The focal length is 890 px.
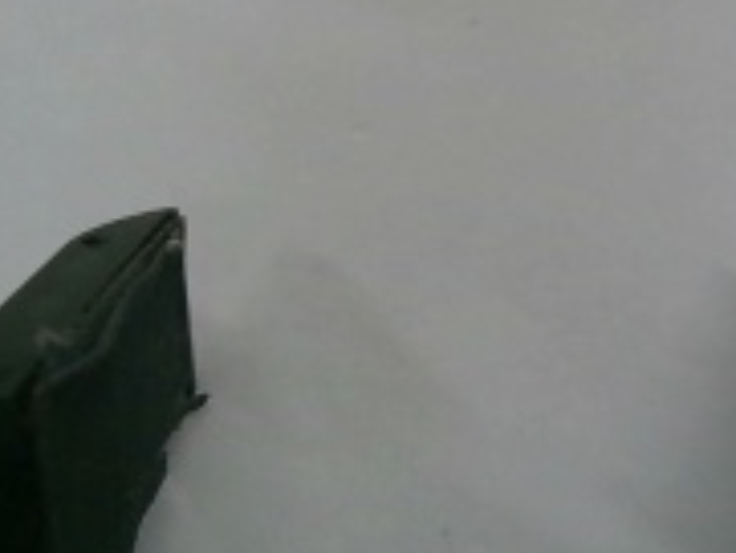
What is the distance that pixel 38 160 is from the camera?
127mm

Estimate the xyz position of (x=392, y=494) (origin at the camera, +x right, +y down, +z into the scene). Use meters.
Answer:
(0.003, 0.025, 0.106)

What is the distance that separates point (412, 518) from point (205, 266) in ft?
0.139

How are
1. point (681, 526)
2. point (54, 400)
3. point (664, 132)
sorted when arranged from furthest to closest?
point (664, 132) → point (681, 526) → point (54, 400)

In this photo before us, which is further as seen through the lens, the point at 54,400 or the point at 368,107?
the point at 368,107

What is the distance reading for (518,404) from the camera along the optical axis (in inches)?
4.28

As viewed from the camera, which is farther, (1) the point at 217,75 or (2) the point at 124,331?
(1) the point at 217,75

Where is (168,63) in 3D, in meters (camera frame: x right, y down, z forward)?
(-0.029, -0.032, 0.132)

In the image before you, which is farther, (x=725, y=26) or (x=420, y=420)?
(x=725, y=26)

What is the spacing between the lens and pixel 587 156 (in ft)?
0.399

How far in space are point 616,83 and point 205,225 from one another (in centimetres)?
6.2

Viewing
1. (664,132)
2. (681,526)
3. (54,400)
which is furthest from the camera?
(664,132)

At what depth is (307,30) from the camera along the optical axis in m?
0.133

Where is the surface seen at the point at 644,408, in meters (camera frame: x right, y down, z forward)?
(0.034, 0.016, 0.108)

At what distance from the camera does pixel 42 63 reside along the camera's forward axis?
133mm

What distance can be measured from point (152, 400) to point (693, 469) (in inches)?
2.49

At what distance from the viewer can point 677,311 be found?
0.368 ft

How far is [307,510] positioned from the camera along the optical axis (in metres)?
0.106

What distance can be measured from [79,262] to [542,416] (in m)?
0.058

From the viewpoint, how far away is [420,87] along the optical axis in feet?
0.419

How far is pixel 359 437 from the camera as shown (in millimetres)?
109

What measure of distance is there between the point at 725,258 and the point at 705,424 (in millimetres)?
23

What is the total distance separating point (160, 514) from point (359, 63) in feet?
0.222
